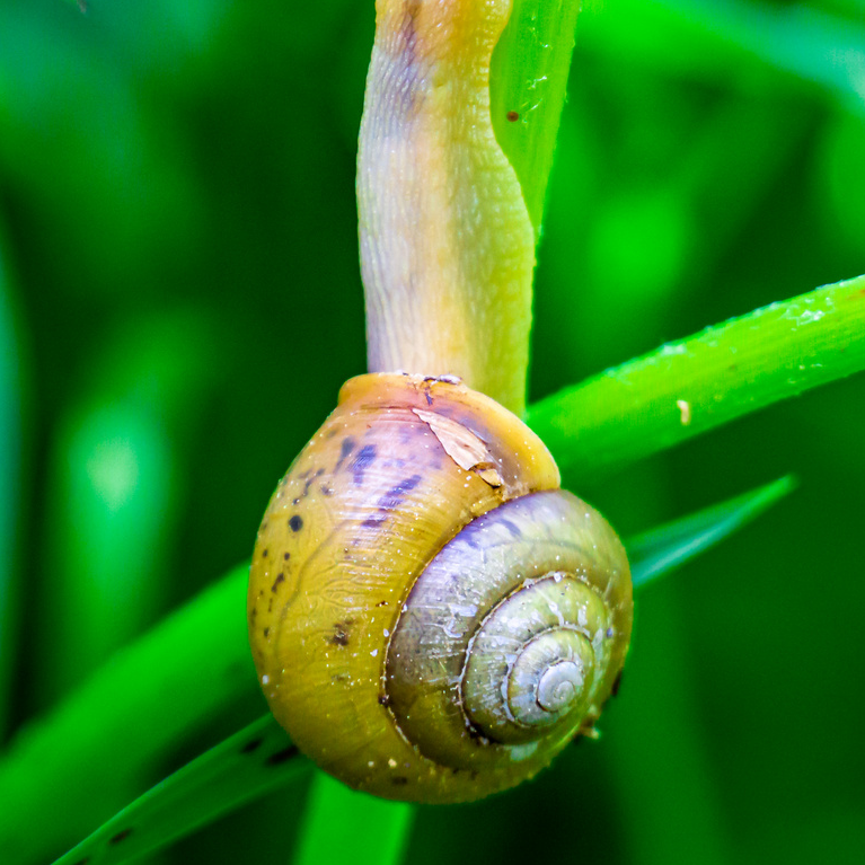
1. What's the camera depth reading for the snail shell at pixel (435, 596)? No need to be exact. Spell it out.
seven centimetres
